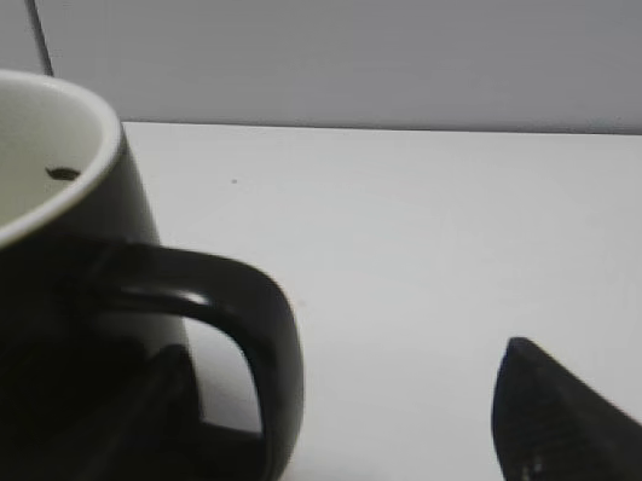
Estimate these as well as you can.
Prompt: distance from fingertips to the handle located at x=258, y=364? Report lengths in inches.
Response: 1.3 in

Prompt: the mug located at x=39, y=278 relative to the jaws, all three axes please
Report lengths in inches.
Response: 1.8 in to the left, 1.4 in up and 0.8 in back

